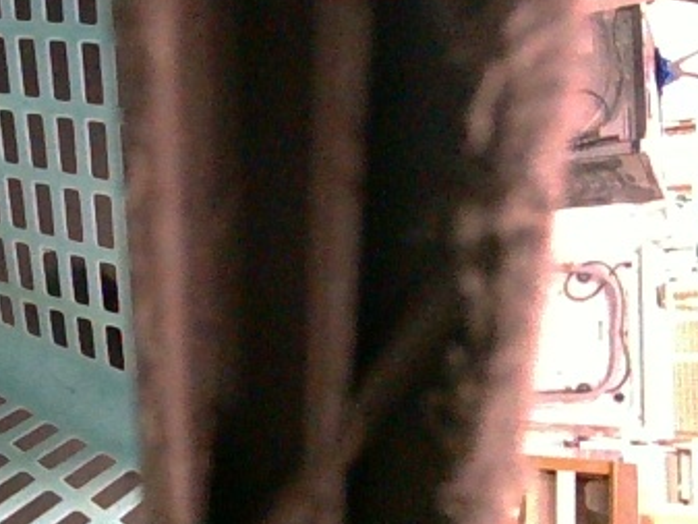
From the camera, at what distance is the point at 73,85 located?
4.92 inches

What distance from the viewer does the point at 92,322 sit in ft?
0.459

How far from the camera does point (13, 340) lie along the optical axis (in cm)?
15.1

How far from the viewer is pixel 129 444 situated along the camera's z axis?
14.3 cm

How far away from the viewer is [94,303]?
0.138 m

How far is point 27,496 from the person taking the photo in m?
0.130

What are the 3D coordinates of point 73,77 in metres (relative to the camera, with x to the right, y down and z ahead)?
(-0.043, -0.029, 0.124)

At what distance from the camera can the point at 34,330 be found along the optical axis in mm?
148

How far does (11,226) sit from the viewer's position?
5.60 inches

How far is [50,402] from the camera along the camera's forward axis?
0.149 meters
